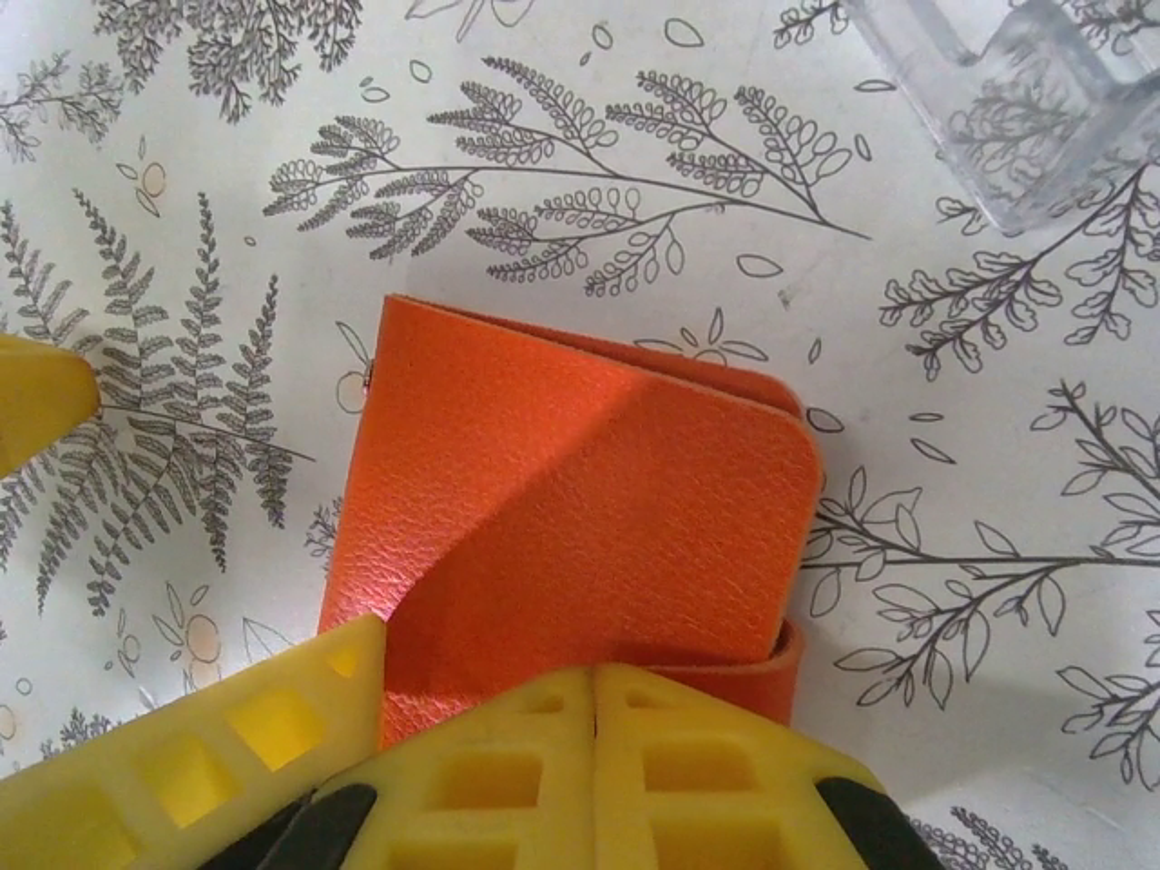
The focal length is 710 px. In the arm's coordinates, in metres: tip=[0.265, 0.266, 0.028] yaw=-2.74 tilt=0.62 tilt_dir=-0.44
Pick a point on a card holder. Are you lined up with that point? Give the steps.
Card holder: at (580, 510)
Where the gripper would land if it went straight down: (641, 666)
Error right in the picture ~ -0.003 m
Error up in the picture ~ 0.025 m
Picture right, in the arm's axes = (cos(yaw), sin(yaw)) = (cos(-2.74), sin(-2.74)) = (-0.920, -0.391)
Picture up, in the arm's axes = (-sin(yaw), cos(yaw)) = (0.391, -0.920)
Move = error right * picture right + error up * picture up = -0.003 * (-0.920, -0.391) + 0.025 * (0.391, -0.920) = (0.013, -0.022) m
New position = tip + move = (0.265, 0.266) + (0.013, -0.022) = (0.278, 0.244) m
Length of the move = sqrt(0.013**2 + (-0.022)**2) = 0.026 m
Lined up (within 0.02 m)? 0.026 >= 0.02, so no
